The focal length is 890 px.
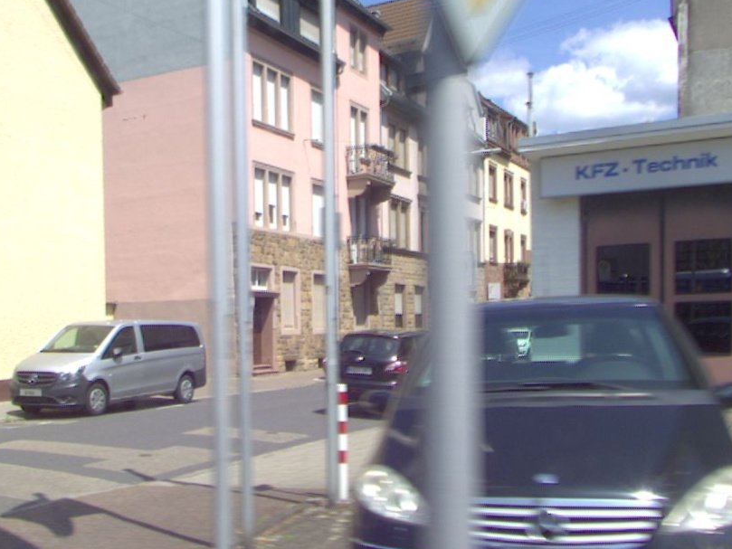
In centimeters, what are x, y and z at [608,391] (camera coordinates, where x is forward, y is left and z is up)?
(428, -110, -53)

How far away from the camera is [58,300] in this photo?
69.7ft

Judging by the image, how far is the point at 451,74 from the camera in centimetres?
241

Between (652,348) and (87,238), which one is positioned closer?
(652,348)

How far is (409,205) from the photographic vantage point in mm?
42542

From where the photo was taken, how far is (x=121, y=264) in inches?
1226

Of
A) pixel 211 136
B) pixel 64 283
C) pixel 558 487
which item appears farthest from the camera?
pixel 64 283

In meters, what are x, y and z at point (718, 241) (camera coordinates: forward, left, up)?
(13.75, -5.01, 0.41)

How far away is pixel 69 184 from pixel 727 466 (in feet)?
66.8

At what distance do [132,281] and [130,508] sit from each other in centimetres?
2431

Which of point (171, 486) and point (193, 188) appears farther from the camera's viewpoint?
point (193, 188)

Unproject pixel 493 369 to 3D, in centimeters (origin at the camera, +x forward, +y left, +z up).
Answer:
(234, -32, -24)

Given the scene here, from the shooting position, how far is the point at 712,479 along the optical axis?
145 inches

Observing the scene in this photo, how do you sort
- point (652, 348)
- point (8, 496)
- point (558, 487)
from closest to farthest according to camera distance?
point (558, 487) → point (652, 348) → point (8, 496)

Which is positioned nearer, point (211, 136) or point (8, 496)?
point (211, 136)

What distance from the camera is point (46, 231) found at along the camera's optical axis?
21.0m

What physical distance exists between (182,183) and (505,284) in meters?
28.8

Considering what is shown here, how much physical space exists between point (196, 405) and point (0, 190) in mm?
6570

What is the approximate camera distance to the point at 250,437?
559cm

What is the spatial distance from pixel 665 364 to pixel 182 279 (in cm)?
2528

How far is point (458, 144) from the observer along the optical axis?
2.41 metres

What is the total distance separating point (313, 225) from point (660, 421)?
99.3 feet

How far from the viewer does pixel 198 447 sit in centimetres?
1239
